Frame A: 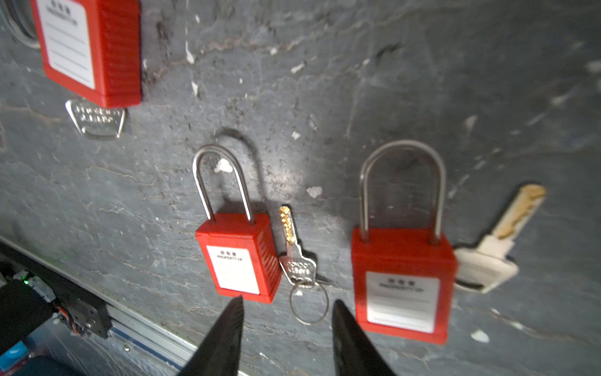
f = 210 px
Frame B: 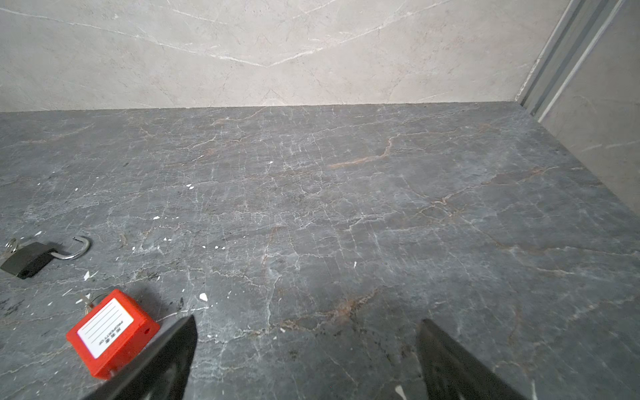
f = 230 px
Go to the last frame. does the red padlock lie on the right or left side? Left
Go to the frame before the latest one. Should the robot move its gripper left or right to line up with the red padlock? Right
